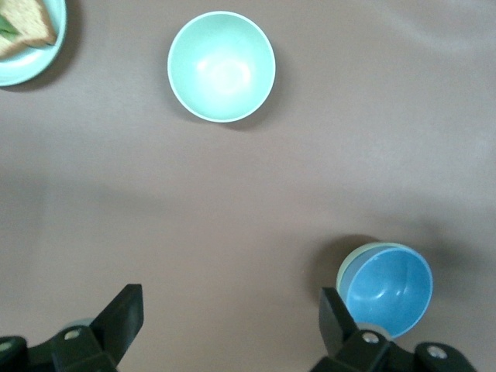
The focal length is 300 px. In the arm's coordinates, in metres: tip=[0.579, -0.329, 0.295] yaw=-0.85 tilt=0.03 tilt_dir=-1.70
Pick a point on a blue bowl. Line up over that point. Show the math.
Blue bowl: pixel (384, 288)
Going straight down, the gripper lands at: (239, 208)
Gap right in the image ~ 0.219 m
Gap up in the image ~ -0.125 m
Image right, in the arm's axes = (cos(yaw), sin(yaw)) = (cos(-0.85), sin(-0.85)) = (0.660, -0.751)
Image up, in the arm's axes = (-sin(yaw), cos(yaw)) = (0.751, 0.660)
Move = gap right * image right + gap up * image up = 0.219 * (0.660, -0.751) + (-0.125) * (0.751, 0.660) = (0.051, -0.247) m
New position = tip + move = (0.579, -0.329) + (0.051, -0.247) = (0.630, -0.576) m
Distance to move = sqrt(0.051**2 + (-0.247)**2) = 0.252 m
Lined up already (within 0.02 m)? 0.252 >= 0.02, so no
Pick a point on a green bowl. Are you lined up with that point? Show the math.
Green bowl: pixel (221, 63)
Going straight down, the gripper lands at: (239, 208)
Gap right in the image ~ -0.021 m
Gap up in the image ~ 0.209 m
Image right, in the arm's axes = (cos(yaw), sin(yaw)) = (cos(-0.85), sin(-0.85)) = (0.660, -0.751)
Image up, in the arm's axes = (-sin(yaw), cos(yaw)) = (0.751, 0.660)
Move = gap right * image right + gap up * image up = -0.021 * (0.660, -0.751) + 0.209 * (0.751, 0.660) = (0.143, 0.154) m
New position = tip + move = (0.579, -0.329) + (0.143, 0.154) = (0.722, -0.175) m
Distance to move = sqrt(0.143**2 + 0.154**2) = 0.210 m
Lined up (within 0.02 m)? 0.210 >= 0.02, so no
